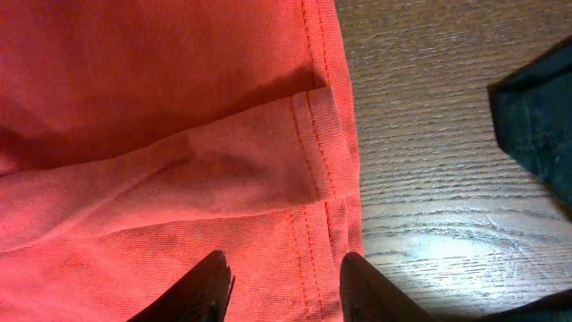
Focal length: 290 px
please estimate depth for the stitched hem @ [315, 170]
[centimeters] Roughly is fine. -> 12 cm
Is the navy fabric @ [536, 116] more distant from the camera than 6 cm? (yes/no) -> Yes
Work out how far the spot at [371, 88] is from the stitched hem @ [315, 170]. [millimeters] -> 40 mm
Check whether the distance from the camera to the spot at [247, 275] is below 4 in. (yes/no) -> No
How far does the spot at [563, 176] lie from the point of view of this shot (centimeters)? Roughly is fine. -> 11 cm
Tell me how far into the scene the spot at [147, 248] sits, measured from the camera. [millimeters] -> 142 mm
